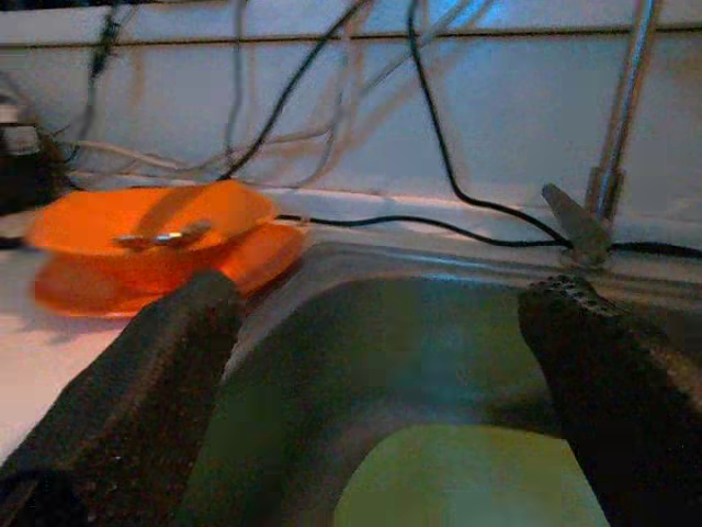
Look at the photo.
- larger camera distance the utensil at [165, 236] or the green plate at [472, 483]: The green plate
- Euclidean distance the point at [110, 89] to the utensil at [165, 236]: 0.383 meters
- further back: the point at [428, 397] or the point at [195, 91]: The point at [195, 91]
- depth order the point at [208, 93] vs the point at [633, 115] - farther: The point at [208, 93]
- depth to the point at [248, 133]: 0.508 meters
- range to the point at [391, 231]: 0.501 meters
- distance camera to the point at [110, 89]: 0.561 meters
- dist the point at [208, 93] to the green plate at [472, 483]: 0.489 meters
